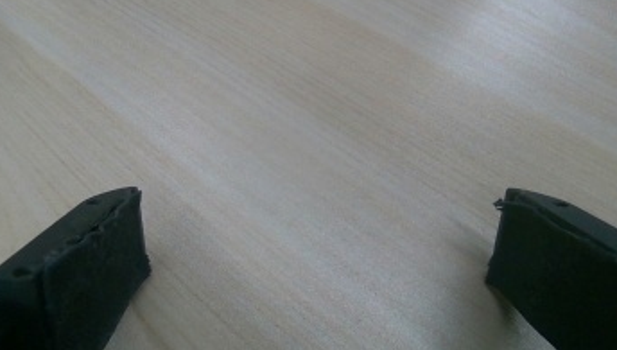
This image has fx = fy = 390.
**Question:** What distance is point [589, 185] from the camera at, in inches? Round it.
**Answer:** 5

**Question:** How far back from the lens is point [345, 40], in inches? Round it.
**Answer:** 6

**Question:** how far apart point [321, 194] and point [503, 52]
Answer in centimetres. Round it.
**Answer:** 9

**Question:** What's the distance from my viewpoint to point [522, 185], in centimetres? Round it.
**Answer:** 12

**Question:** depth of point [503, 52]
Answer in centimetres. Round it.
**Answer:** 15

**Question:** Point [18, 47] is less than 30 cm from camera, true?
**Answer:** yes

